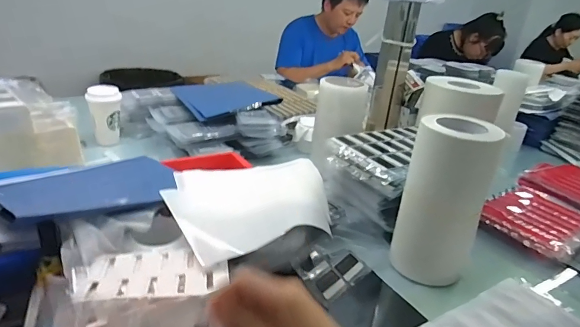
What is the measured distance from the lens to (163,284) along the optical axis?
1.665 feet

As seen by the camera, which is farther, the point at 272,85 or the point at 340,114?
the point at 272,85

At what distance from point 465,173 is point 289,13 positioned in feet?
6.407

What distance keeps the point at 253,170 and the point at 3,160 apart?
53.6 cm

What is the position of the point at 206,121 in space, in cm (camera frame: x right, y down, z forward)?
(-22.3, -11.3, 106.4)

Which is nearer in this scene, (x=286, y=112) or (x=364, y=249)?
(x=364, y=249)

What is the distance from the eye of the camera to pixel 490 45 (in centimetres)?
254.2

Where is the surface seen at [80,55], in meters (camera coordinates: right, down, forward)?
(-1.354, -0.693, 2.565)

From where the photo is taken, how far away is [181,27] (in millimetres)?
2577

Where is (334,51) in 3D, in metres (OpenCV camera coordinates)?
(0.245, -0.612, 2.178)

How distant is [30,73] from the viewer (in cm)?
245.5

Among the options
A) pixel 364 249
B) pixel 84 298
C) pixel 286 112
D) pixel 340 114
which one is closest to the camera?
pixel 84 298

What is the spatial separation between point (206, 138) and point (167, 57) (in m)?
1.965

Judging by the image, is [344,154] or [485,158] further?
[344,154]

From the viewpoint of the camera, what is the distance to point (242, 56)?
267.0 centimetres

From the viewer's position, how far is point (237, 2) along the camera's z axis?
7.990 ft

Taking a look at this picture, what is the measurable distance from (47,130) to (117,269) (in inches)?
20.89

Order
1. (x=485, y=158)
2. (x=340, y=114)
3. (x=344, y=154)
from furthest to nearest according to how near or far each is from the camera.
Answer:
(x=340, y=114) → (x=344, y=154) → (x=485, y=158)

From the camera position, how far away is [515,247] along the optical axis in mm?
838

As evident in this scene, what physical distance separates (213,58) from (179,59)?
0.814 ft

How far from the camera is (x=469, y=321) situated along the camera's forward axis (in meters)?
0.596

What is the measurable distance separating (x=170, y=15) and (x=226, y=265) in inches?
93.17

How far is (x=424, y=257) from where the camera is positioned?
2.359 feet
